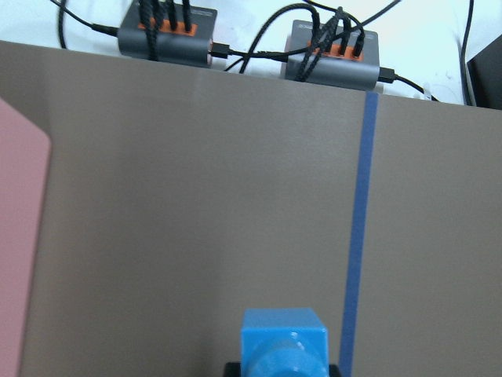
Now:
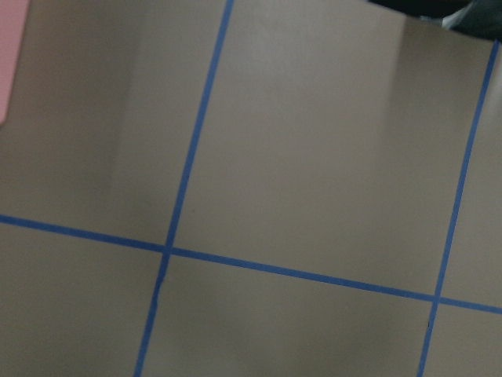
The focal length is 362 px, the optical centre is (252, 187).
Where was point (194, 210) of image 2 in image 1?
out of view
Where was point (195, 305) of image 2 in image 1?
out of view
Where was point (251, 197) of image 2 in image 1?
out of view
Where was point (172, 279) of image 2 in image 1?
out of view
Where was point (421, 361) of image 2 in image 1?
out of view
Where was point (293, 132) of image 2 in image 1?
out of view
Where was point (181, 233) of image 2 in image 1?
out of view
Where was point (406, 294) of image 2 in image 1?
out of view
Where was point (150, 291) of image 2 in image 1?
out of view
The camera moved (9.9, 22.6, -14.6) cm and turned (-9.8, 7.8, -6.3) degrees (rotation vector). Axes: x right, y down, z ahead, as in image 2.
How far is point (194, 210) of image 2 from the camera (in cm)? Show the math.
Same point in image 1: out of view, so can't triangulate
Depth by eye ≈ 45.2 cm
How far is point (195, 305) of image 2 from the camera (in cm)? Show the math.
Same point in image 1: out of view, so can't triangulate
Depth by eye ≈ 45.6 cm
